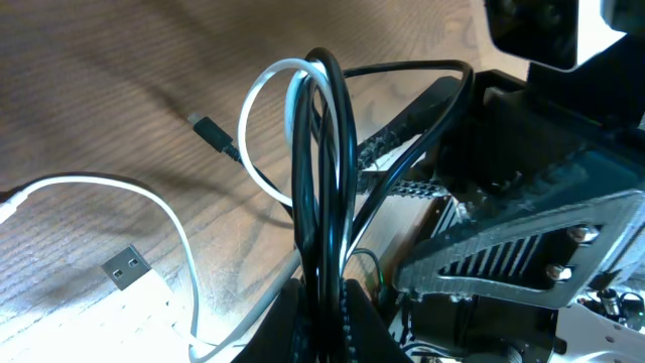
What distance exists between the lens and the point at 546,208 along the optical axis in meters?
0.10

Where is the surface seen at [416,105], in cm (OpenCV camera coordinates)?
(4.3, -3.6, 15.5)

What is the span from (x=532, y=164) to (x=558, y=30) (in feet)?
0.16

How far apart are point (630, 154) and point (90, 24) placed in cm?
24.6

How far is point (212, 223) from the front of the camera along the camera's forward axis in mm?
229

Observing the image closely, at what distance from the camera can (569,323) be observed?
0.904ft

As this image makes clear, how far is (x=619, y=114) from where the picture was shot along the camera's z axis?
11.4 centimetres

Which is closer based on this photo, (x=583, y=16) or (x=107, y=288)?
(x=583, y=16)

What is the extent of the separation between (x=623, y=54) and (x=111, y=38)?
235mm

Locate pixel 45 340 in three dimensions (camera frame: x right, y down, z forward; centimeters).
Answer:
(-13.8, 7.8, 16.0)

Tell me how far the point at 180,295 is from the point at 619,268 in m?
0.23

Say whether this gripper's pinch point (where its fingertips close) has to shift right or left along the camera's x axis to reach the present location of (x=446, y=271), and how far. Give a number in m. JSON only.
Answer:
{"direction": "right", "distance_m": 0.044}

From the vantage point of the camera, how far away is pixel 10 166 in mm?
151

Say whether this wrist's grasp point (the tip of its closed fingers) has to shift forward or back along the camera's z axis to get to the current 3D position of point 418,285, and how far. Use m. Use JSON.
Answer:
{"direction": "forward", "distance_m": 0.019}

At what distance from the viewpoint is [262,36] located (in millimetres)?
264

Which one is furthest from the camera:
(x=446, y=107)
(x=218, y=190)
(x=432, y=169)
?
(x=218, y=190)

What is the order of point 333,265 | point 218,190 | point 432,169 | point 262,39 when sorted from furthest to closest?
point 262,39 > point 218,190 > point 432,169 > point 333,265

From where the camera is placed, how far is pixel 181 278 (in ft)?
0.70

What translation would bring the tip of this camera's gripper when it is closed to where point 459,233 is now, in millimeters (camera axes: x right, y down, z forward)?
(45, -17, 11)

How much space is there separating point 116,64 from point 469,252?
20.4 centimetres

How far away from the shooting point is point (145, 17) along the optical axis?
7.72 inches

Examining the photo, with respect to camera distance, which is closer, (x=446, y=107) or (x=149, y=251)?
(x=446, y=107)

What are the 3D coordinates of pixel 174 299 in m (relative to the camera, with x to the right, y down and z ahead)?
(-0.096, 0.076, 0.209)

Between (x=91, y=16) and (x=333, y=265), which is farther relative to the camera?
(x=91, y=16)

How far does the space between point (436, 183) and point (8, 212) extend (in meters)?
0.21

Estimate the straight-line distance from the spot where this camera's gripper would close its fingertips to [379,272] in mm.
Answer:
313

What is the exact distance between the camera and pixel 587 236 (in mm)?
106
